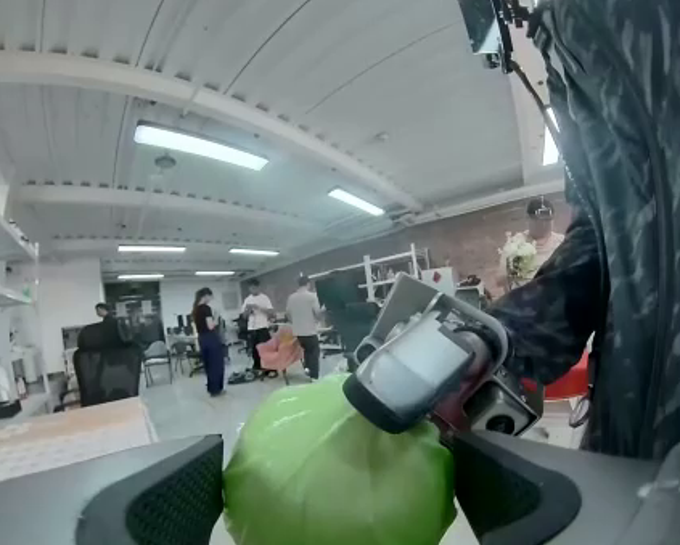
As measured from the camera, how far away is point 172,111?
164.8cm

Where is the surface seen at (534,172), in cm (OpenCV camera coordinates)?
(282.5, -154.3, 295.8)

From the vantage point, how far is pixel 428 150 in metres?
2.805

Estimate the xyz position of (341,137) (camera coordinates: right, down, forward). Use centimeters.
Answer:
(2.1, -146.5, 250.3)

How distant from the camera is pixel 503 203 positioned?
361.5 centimetres

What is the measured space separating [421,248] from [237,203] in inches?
128.36

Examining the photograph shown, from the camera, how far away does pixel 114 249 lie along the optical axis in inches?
158.64

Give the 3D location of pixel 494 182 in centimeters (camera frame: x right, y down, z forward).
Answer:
(252.3, -154.2, 358.9)

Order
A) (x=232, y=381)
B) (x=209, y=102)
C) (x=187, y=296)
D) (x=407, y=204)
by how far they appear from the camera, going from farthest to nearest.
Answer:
(x=187, y=296), (x=407, y=204), (x=232, y=381), (x=209, y=102)

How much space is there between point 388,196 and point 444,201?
112.6 cm

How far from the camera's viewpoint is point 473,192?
3.959 meters

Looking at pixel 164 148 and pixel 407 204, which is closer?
pixel 164 148

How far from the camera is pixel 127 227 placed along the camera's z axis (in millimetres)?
3482

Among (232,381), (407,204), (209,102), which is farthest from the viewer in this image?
(407,204)

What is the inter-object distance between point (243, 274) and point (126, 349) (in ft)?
15.316

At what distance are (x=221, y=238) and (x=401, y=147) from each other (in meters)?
4.076

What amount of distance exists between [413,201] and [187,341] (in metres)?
5.429

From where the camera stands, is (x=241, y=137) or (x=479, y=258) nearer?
(x=241, y=137)

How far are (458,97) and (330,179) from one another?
75.56 inches

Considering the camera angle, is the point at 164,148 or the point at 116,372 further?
the point at 164,148

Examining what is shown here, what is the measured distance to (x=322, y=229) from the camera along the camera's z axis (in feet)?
16.767

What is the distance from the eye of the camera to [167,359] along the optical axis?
3.801 metres

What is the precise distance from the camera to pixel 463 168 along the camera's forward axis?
10.507 ft
